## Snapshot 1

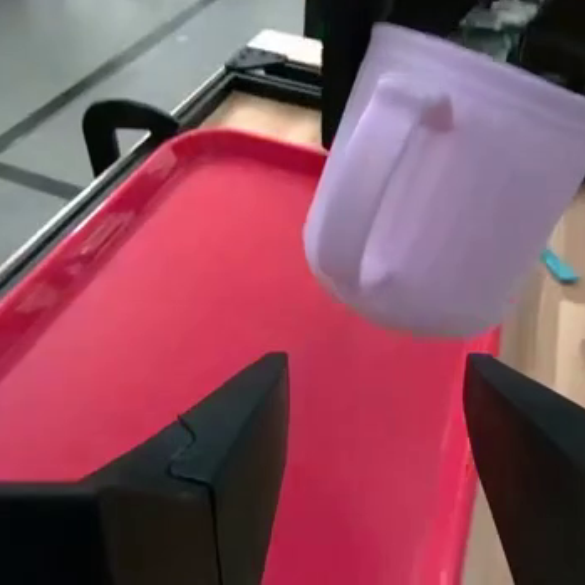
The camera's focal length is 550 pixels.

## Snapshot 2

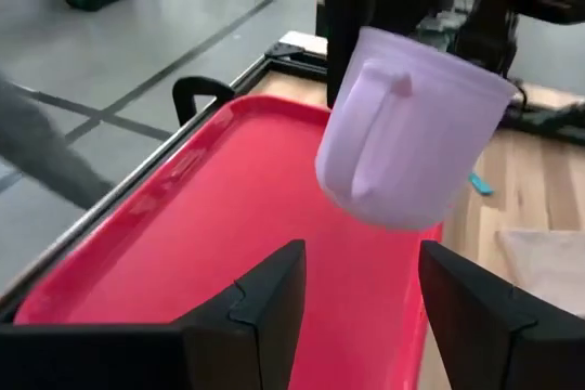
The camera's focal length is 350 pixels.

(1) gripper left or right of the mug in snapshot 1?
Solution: Left
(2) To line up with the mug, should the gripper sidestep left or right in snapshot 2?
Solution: Right
